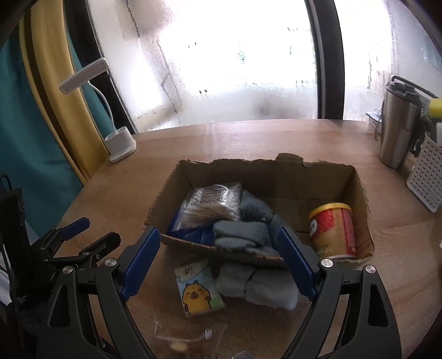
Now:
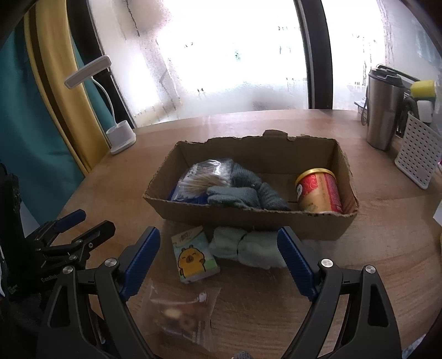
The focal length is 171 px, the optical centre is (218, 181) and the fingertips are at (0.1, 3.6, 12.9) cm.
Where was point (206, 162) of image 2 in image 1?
[211, 188]
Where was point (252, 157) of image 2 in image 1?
[262, 181]
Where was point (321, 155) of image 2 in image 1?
[336, 181]
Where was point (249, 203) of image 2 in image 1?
[260, 243]
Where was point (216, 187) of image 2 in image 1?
[224, 222]
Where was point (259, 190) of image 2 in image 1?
[270, 225]
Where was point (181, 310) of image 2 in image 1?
[187, 345]
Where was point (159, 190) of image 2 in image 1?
[160, 217]
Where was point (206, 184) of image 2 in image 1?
[212, 213]
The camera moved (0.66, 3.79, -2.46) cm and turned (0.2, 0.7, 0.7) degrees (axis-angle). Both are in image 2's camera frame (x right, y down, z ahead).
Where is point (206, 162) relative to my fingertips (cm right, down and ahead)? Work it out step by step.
In image 1: (211, 188)
Lens distortion: small
Corrected for the turn = (211, 188) rotated by (-0.2, -0.7, -0.7) degrees = (209, 189)
Shift in y = 189 - 162 = 27 px
Pixels from centre = 189 - 181 = 8 px
Depth = (focal length * move down - pixels from centre * move ahead) / shift = (171 * 3.79 - 8 * (-2.46)) / 27 = (648.09 - (-19.68)) / 27 = 667.77 / 27 = 24.7 cm
Right of the camera = (x - centre x) * depth / focal length = (206 - 218) * 24.7 / 171 = -1.7 cm
Down from the camera = (y - centre y) * depth / focal length = (162 - 181) * 24.7 / 171 = -2.7 cm
From the fingertips = (right, down, depth) - fingertips = (-1.7, -2.7, 24.7) - (0.1, 3.6, 12.9) = (-1.8, -6.3, 11.8) cm
Between the fingers? no
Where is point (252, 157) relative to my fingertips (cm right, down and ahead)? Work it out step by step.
In image 1: (262, 181)
Lens distortion: small
Corrected for the turn = (262, 181) rotated by (-0.2, -0.7, -0.7) degrees = (260, 181)
Shift in y = 181 - 157 = 24 px
Pixels from centre = 181 - 181 = 0 px
Depth = (focal length * move down - pixels from centre * move ahead) / shift = (171 * 3.79 - 0 * (-2.46)) / 24 = (648.09 - 0) / 24 = 648.09 / 24 = 27.0 cm
Right of the camera: about 5.5 cm
Down from the camera: about -3.9 cm
From the fingertips = (right, down, depth) - fingertips = (5.5, -3.9, 27.0) - (0.1, 3.6, 12.9) = (5.4, -7.5, 14.1) cm
Between the fingers? no
